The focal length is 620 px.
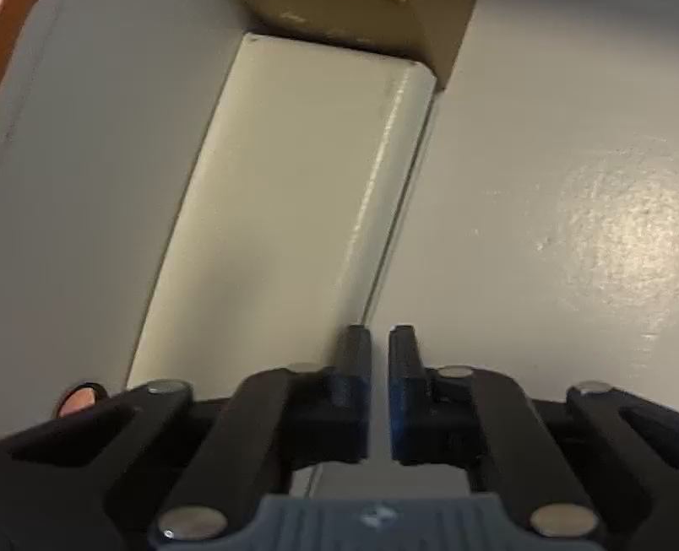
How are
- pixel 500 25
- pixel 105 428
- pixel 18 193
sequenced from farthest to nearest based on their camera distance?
pixel 500 25 → pixel 18 193 → pixel 105 428

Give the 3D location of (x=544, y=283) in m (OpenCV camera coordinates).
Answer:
(0.058, 0.003, 0.175)

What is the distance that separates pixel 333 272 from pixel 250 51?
73 mm

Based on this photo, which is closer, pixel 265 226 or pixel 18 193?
pixel 18 193

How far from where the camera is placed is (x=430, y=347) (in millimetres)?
183

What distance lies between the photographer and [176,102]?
0.555 feet

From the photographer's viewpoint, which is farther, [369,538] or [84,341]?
[84,341]

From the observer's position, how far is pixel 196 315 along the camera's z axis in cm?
18.2

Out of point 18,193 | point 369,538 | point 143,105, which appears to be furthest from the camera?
point 143,105

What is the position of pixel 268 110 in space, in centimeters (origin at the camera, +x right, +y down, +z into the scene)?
(-2.1, -4.7, 17.9)

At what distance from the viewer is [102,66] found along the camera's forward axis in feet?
0.45

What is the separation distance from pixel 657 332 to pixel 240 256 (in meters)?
0.12

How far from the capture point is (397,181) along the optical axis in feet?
0.57

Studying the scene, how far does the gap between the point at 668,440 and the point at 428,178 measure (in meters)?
0.13

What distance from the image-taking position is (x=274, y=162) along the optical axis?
0.580ft

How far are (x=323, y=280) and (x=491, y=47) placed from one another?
0.294 ft

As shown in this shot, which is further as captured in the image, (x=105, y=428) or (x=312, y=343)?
(x=312, y=343)

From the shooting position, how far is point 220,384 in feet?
0.58

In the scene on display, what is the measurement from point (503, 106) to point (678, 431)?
5.19 inches

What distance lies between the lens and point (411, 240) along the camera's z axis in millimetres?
188

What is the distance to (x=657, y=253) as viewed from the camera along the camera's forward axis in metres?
0.17

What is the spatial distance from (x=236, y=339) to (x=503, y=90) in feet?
0.36

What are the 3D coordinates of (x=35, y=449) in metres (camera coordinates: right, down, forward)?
(-0.039, 0.023, 0.072)
